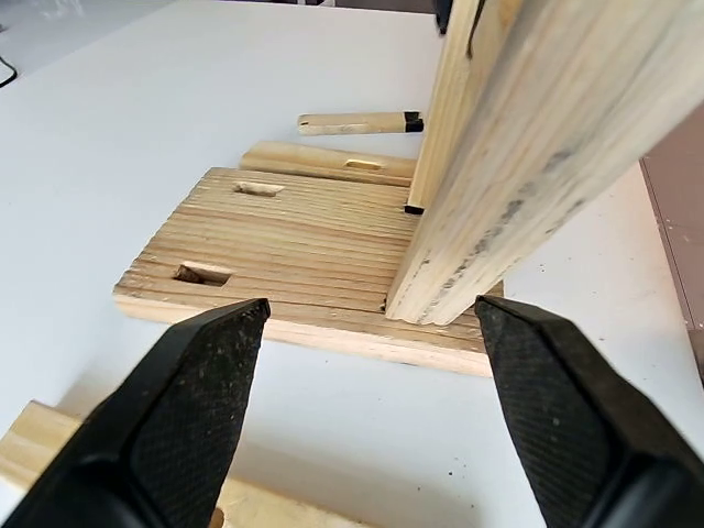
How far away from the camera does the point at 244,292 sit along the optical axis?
0.20 metres

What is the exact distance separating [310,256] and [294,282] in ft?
0.07

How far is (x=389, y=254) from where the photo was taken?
21.7 cm

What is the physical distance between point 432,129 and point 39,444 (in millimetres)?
250

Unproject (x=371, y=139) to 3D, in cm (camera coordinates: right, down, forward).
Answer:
(1.0, -15.0, 34.1)

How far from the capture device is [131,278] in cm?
20.3

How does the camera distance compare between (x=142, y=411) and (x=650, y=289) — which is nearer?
(x=142, y=411)

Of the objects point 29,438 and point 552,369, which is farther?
point 29,438

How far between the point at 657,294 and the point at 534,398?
0.812 feet

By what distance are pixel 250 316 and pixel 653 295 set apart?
0.28m

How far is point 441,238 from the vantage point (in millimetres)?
110

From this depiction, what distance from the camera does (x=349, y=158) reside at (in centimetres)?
29.2

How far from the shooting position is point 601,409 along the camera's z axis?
0.176 ft

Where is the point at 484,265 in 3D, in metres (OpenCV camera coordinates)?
(0.043, -0.007, 0.116)

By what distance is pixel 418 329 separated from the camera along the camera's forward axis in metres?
0.18

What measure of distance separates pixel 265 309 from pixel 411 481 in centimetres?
11.7

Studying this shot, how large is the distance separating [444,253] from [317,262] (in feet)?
0.38

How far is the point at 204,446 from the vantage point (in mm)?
65

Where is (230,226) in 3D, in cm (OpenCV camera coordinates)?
(-9.2, -4.1, 23.3)

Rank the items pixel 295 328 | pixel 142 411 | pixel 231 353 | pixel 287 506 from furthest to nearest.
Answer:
pixel 295 328, pixel 287 506, pixel 231 353, pixel 142 411

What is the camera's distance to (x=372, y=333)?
0.18 m

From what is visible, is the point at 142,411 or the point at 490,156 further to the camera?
the point at 490,156

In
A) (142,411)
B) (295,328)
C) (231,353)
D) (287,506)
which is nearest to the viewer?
(142,411)
